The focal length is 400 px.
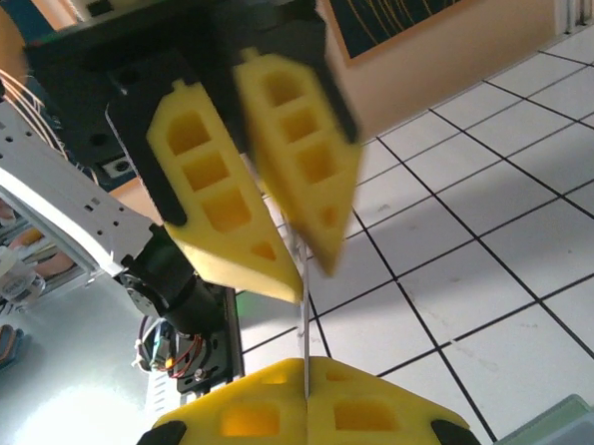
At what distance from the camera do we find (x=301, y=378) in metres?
0.08

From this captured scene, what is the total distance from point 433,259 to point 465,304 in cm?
7.1

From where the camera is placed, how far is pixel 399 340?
15.13 inches

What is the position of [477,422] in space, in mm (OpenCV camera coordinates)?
(142, 158, 304)

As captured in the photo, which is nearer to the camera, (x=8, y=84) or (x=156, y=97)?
(x=156, y=97)

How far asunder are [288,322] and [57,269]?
0.61 meters

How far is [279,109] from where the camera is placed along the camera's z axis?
11.2cm

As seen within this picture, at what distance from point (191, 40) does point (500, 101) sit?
1.990ft

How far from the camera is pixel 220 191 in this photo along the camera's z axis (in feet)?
0.34

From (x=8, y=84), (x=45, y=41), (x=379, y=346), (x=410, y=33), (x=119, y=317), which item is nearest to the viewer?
(x=45, y=41)

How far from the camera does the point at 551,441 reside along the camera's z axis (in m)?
0.27

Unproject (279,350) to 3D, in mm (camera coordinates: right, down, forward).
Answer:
(-20, 144, 439)

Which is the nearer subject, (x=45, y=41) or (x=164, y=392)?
(x=45, y=41)

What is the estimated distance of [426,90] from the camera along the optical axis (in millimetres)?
743

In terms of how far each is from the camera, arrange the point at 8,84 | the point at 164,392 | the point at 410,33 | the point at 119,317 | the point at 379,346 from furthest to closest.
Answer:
the point at 410,33
the point at 119,317
the point at 8,84
the point at 164,392
the point at 379,346

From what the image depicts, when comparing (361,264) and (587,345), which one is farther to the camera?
(361,264)

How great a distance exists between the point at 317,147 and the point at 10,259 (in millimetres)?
855

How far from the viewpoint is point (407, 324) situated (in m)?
0.39

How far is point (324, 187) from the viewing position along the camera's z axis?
110mm

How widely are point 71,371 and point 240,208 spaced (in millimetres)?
612

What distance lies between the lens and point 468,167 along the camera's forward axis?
527 millimetres

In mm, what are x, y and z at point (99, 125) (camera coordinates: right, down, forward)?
(-63, -31, 126)

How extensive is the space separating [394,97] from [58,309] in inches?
29.39
